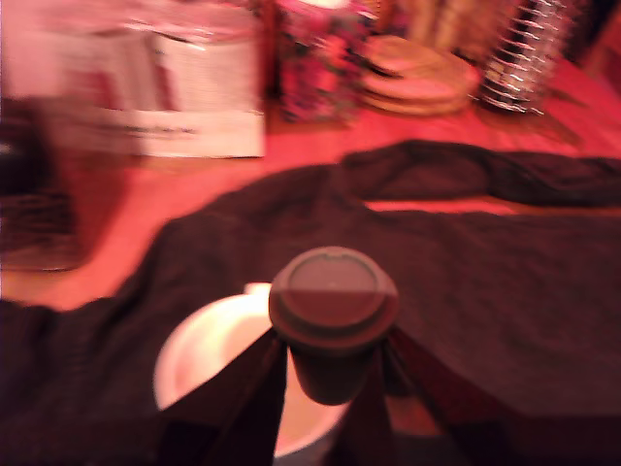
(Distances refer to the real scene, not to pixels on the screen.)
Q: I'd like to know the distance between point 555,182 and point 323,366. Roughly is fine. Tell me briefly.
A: Roughly 40 centimetres in a straight line.
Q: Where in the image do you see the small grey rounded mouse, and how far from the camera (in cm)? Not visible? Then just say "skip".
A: skip
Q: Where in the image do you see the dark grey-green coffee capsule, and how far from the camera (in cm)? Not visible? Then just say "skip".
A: 334,314, 10 centimetres
